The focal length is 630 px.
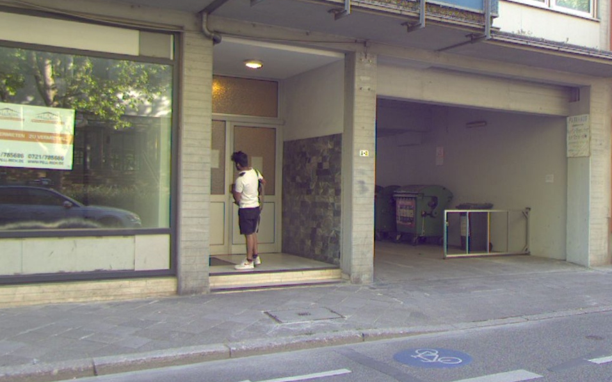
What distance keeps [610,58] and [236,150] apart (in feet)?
21.9

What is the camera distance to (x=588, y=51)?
1029cm

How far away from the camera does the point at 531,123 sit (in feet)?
43.3

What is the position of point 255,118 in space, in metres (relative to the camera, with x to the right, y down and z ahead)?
(-0.88, -1.25, 11.37)

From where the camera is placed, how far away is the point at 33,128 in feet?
25.1

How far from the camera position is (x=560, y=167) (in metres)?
12.5

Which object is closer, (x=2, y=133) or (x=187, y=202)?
(x=2, y=133)

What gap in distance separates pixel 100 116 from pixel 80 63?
518 centimetres

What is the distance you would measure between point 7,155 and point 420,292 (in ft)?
18.1

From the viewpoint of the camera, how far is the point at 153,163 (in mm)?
8978

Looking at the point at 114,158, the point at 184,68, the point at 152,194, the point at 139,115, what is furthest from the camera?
the point at 114,158

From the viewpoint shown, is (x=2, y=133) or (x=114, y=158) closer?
(x=2, y=133)

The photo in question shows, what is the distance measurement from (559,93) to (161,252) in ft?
27.2

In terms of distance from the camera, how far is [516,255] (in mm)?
12233

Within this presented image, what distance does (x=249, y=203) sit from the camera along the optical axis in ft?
30.5

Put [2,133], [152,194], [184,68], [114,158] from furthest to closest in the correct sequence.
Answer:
[114,158]
[152,194]
[184,68]
[2,133]

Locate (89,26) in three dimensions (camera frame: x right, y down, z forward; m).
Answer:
(-2.61, -1.92, 7.82)

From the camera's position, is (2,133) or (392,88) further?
(392,88)

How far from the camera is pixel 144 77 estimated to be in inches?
373

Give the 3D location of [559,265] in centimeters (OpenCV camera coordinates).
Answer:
(467, 132, 1130)

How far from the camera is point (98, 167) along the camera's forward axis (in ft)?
45.0

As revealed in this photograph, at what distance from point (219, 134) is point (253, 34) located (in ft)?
8.99

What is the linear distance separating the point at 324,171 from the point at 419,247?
14.8 ft
